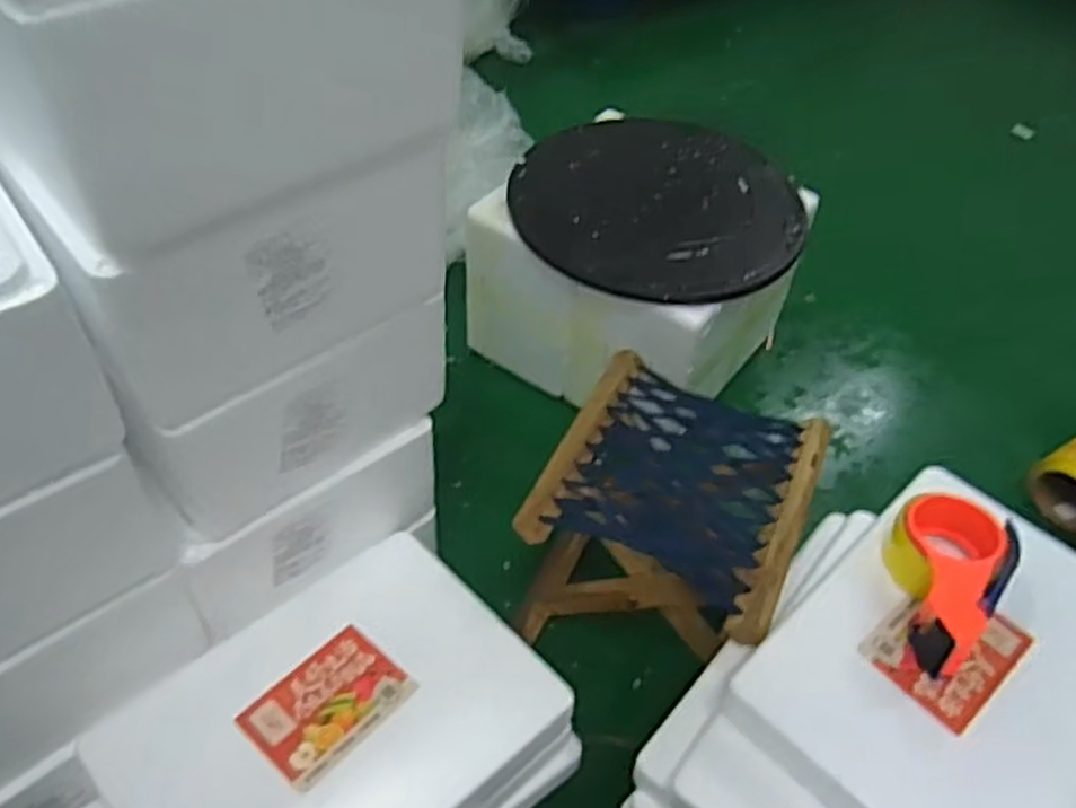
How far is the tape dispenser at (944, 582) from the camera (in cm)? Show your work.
Edges: (995, 515), (918, 666)
Real size ≈ 14.2 cm
Size in the image = √((995 − 918)² + (666 − 515)²) = 169 px
Focal length ≈ 870 px
Depth = focal length × real size ÷ size in the image = 870 × 14.2 ÷ 169 = 73.1 cm
